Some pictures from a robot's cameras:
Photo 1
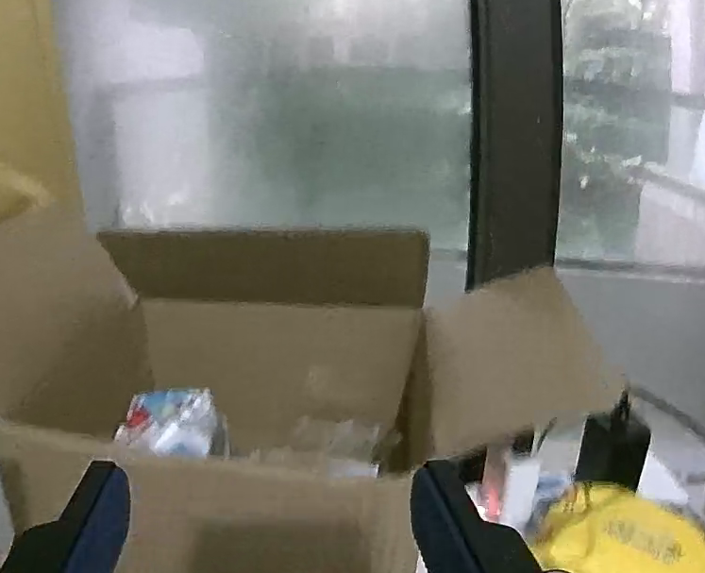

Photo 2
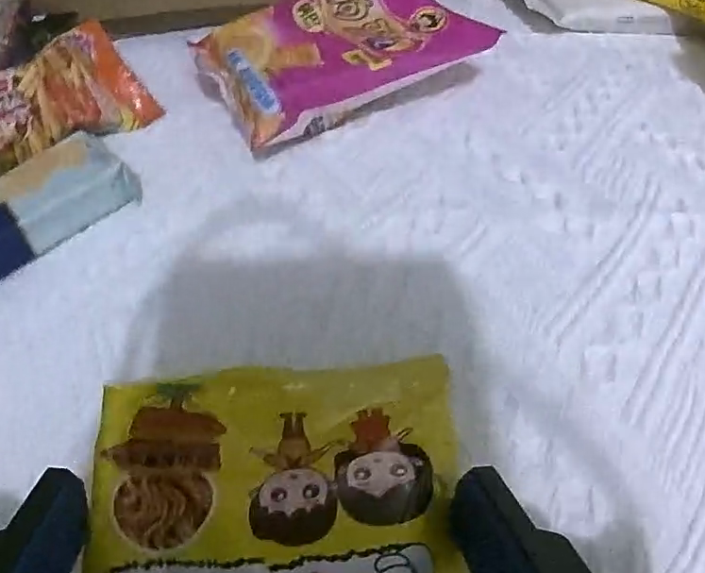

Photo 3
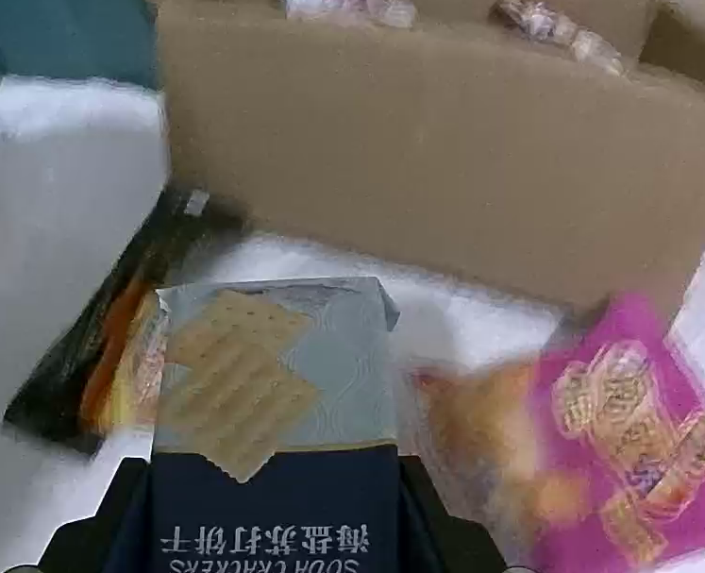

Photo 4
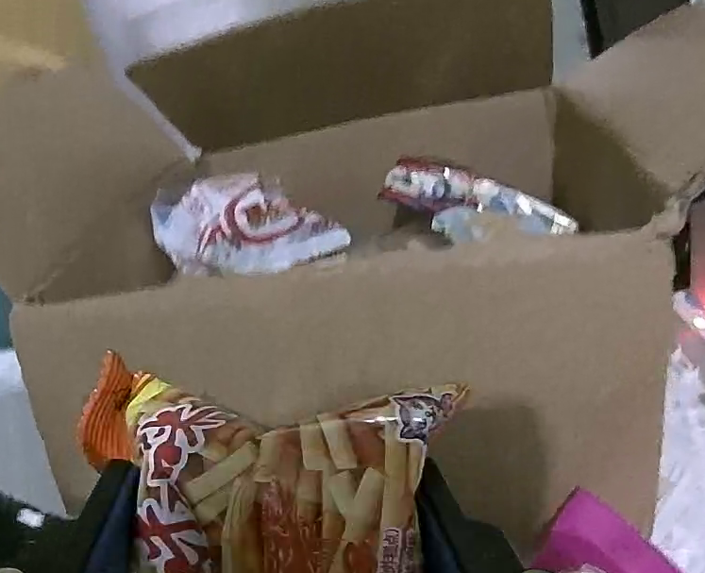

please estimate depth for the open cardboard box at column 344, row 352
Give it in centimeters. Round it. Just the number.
19
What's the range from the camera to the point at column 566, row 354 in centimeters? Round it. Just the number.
18
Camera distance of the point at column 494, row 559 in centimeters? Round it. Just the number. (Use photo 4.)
8
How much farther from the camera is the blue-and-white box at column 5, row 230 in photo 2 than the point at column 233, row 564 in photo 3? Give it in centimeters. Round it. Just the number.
9
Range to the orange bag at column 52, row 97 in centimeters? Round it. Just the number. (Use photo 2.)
22
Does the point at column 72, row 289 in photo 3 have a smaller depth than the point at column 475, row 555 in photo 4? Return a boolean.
False
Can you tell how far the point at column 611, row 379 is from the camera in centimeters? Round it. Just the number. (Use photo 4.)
18
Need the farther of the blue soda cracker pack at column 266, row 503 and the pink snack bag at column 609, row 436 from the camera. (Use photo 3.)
pink snack bag
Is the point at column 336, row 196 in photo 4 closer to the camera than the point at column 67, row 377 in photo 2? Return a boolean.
False
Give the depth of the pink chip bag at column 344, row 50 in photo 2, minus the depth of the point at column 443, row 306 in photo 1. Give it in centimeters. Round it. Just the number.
-25
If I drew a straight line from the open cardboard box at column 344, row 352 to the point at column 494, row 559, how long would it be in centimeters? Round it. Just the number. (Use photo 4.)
12
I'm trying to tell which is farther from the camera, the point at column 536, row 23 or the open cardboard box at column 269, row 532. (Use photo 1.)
point at column 536, row 23
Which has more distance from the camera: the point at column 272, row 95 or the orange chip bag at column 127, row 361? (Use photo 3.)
point at column 272, row 95
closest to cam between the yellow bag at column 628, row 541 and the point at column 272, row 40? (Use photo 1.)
yellow bag at column 628, row 541
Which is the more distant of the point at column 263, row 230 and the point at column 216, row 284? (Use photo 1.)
point at column 216, row 284
